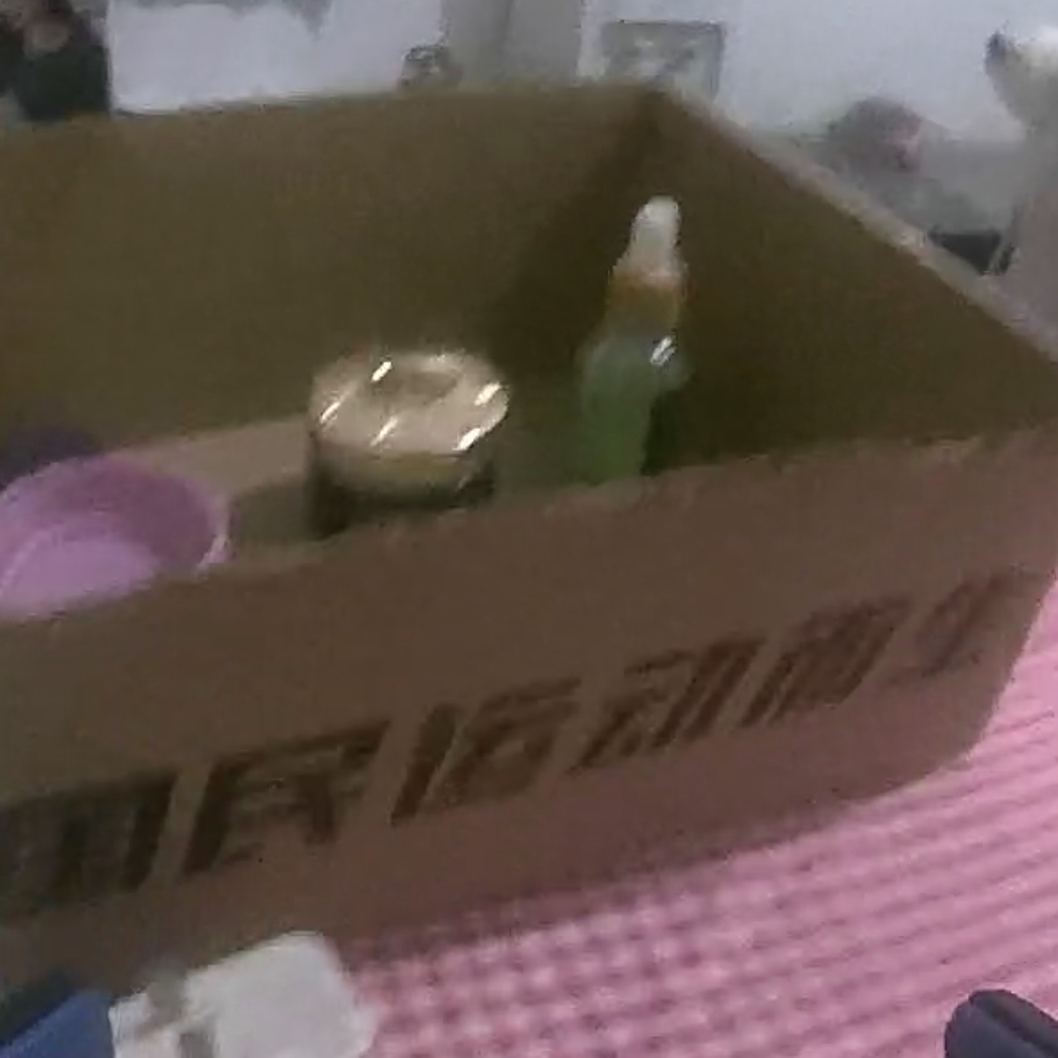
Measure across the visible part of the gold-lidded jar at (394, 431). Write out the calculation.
True size: about 5.3 cm
Edges: (308, 439), (505, 421)
Size in the image = sqrt((505 - 308)^2 + (439 - 421)^2) = 198 px
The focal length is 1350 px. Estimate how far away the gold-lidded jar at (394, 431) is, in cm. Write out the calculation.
Depth = focal length * true size / size in the image = 1350 * 5.3 / 198 = 36.1 cm
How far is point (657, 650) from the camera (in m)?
0.251
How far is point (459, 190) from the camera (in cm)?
40.0
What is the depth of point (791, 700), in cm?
28.3
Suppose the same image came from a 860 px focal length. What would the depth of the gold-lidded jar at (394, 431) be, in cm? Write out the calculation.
Depth = focal length * true size / size in the image = 860 * 5.3 / 198 = 23.0 cm
